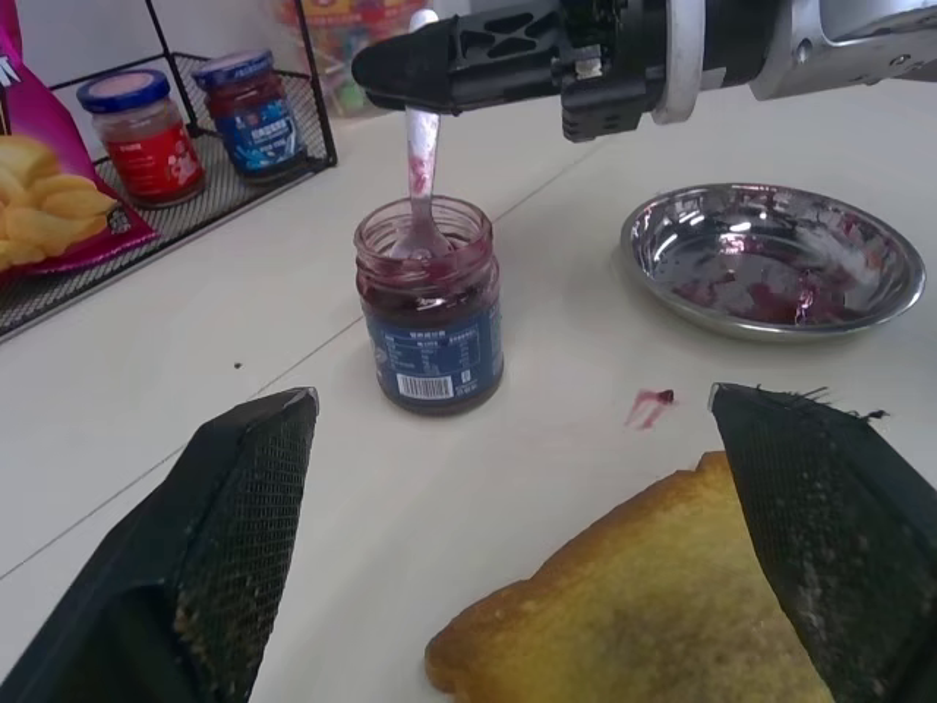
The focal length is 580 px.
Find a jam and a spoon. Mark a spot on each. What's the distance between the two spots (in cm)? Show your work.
Jam: pixel (431, 308), depth ≈ 21.2 cm
Spoon: pixel (425, 242), depth ≈ 21.8 cm
Offset across the image ≈ 2.5 cm
Depth offset = 21.8 - 21.2 = 0.6 cm
Total distance = √(offset across the image² + depth offset²) = √(2.5² + 0.6²) = 2.6 cm
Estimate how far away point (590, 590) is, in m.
0.170
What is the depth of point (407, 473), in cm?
23.3
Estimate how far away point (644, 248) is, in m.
0.311
